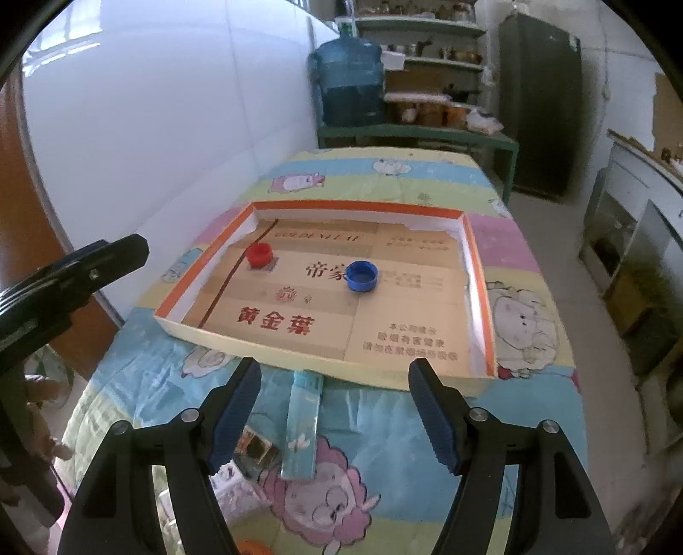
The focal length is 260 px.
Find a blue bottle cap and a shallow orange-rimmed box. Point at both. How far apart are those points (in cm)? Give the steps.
Blue bottle cap: at (361, 272), depth ≈ 26.1 cm
Shallow orange-rimmed box: at (425, 218), depth ≈ 31.3 cm
Gap across the image ≈ 11.5 cm
Depth gap = 31.3 - 26.1 = 5.2 cm
Distance = √(gap across the image² + depth gap²) = √(11.5² + 5.2²) = 12.6 cm
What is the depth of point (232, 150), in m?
0.447
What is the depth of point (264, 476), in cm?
14.1
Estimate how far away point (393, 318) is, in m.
0.225
